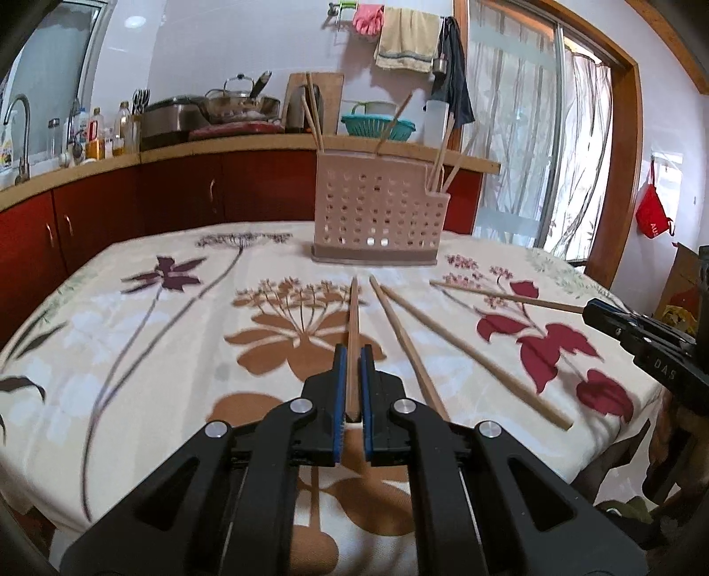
Q1. What's the spatial distance between the point at x=126, y=299 and the point at x=395, y=341 (m)? Tell me briefly.
A1. About 0.30 metres, straight-line.

Q2. Of the two, the point at x=180, y=395 and the point at x=297, y=445, which is closest to the camera? Tell me briefly.
A2. That would be the point at x=297, y=445.

Q3. What's the range from the camera to the point at x=571, y=262 (m)? Tell me briefly.
A3. Roughly 1.59 metres from the viewpoint.

Q4. From the point at x=451, y=408, how far is the point at x=417, y=211 (m)? Tell me briefly.
A4. approx 0.26 metres

Q5. Please report the distance between the lens and the point at x=126, y=299. Use m. Tell me briefly.
A5. Estimated at 0.23 metres.

